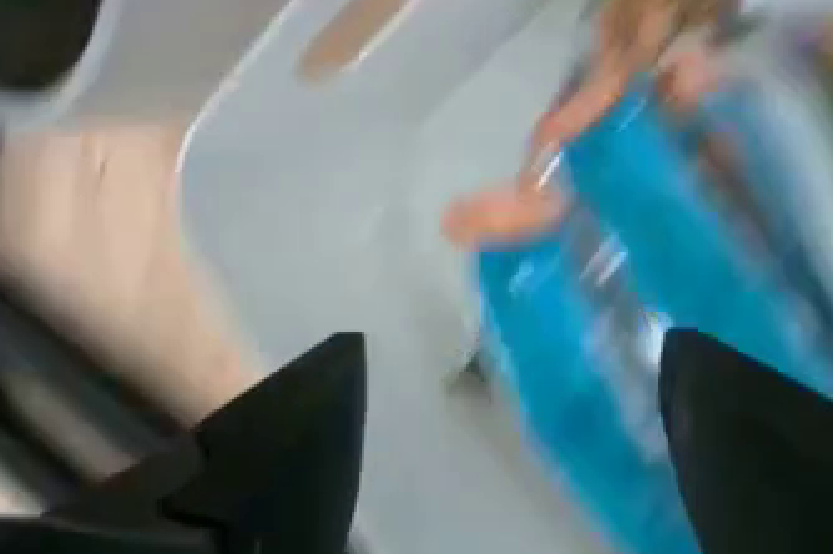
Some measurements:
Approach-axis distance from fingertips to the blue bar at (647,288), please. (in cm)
6.4
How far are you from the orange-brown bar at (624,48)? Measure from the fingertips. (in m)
0.098
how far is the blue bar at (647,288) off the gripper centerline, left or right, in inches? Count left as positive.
-1.3
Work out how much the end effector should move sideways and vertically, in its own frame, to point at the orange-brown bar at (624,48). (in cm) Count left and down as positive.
(-3.0, -3.2)
